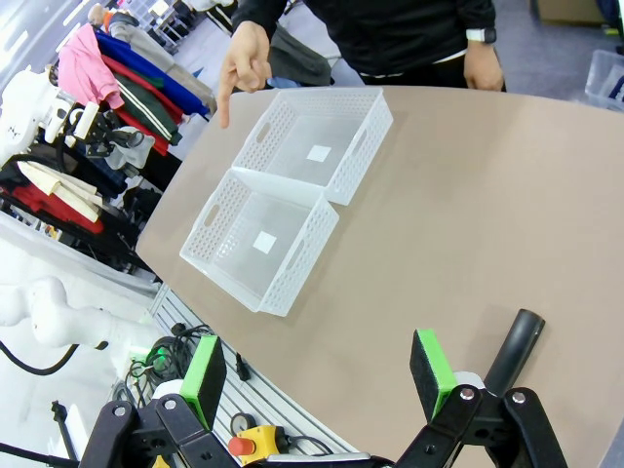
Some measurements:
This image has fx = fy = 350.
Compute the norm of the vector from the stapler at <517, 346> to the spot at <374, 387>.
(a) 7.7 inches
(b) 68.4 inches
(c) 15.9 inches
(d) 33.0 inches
a
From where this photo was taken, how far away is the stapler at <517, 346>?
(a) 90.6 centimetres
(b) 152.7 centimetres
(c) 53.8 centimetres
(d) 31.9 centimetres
d
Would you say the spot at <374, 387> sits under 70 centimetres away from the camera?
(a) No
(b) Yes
b
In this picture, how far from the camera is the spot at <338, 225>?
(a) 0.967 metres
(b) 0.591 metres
b
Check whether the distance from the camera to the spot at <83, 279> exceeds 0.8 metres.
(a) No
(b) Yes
b
